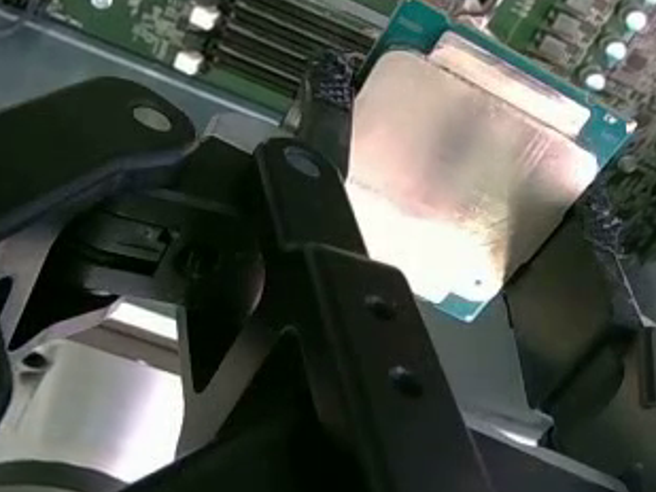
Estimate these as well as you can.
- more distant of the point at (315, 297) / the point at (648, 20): point at (648, 20)
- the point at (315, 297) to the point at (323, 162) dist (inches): 1.3
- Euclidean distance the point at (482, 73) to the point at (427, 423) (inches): 3.1
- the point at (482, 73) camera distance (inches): 5.4
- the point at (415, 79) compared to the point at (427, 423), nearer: point at (427, 423)
